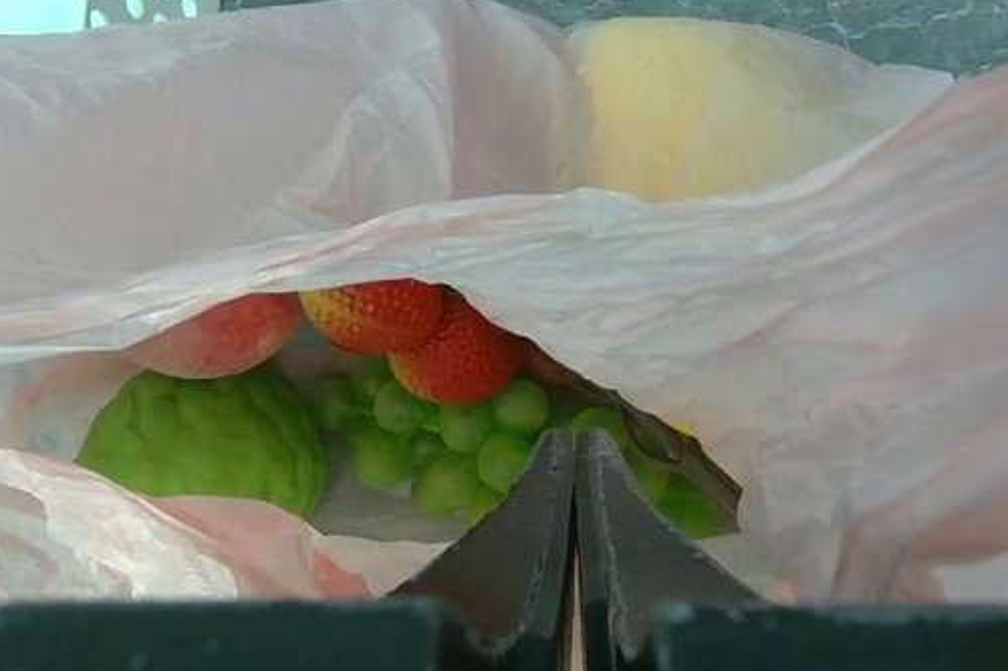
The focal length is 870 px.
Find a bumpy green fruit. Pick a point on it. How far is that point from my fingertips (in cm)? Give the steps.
Where the fingertips would meet: pixel (577, 448), depth ≈ 14.9 cm
Bumpy green fruit: pixel (188, 436), depth ≈ 24.9 cm
Forward = object depth - fingertip depth = 24.9 - 14.9 = 10.0 cm
Right of the fingertips ≈ -11.2 cm
Down from the fingertips ≈ 0.8 cm
Total distance = √(forward² + right² + down²) = √(10.0² + (-11.2)² + 0.8²) = 15.0 cm
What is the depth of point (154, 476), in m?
0.24
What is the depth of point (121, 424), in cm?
24.4
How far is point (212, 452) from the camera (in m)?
0.25
